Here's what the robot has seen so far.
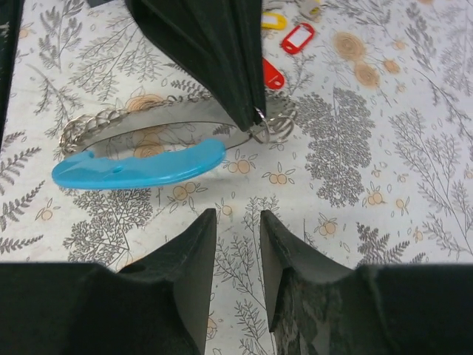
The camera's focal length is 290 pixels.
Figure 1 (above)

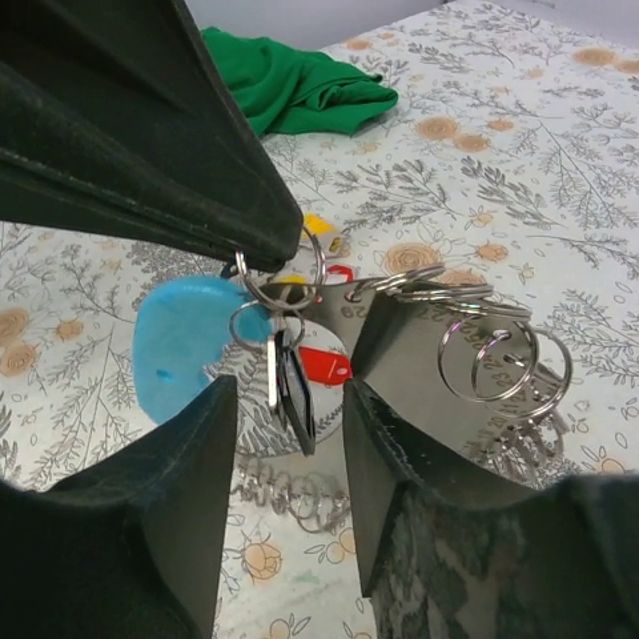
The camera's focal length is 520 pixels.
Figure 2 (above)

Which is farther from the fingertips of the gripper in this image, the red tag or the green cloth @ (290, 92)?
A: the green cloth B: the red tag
A

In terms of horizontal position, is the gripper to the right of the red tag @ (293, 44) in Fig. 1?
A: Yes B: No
B

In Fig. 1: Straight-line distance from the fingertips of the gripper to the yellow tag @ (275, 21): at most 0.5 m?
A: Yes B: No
A

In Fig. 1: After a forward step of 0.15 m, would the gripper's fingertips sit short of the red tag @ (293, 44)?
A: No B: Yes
B

